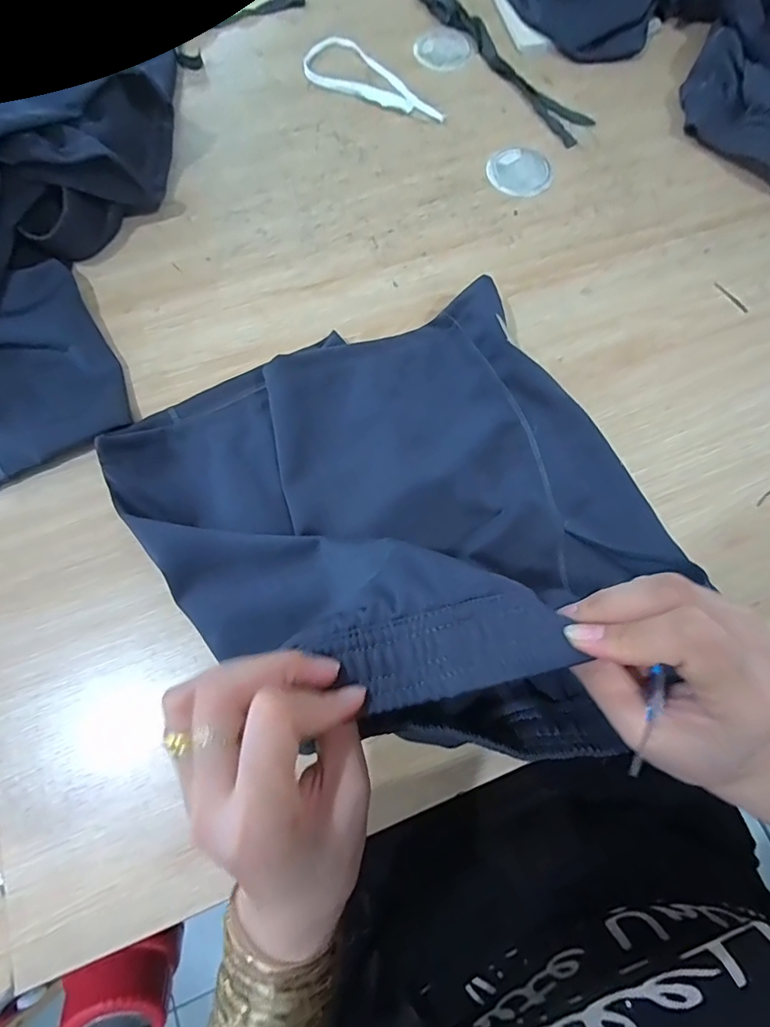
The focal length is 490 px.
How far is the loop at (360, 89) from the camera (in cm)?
53.7
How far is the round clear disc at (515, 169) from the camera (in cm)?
50.1
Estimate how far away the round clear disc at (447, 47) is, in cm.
55.4
